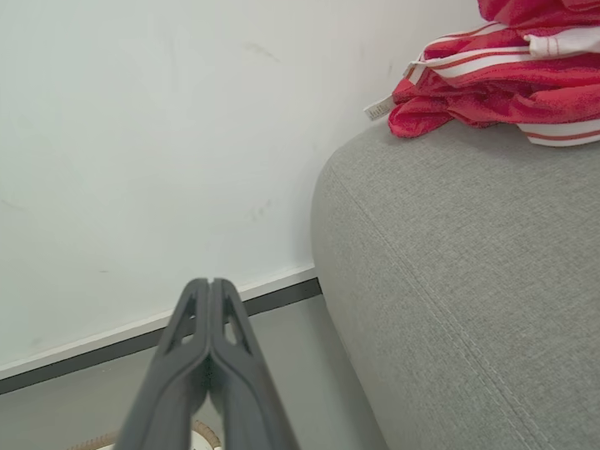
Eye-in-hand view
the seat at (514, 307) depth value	24.8 centimetres
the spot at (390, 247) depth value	34.0 centimetres
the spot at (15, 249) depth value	58.6 centimetres
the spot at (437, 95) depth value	39.6 centimetres
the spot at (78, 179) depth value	56.3 centimetres
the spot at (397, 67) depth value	60.8 centimetres
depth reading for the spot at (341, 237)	41.0 centimetres
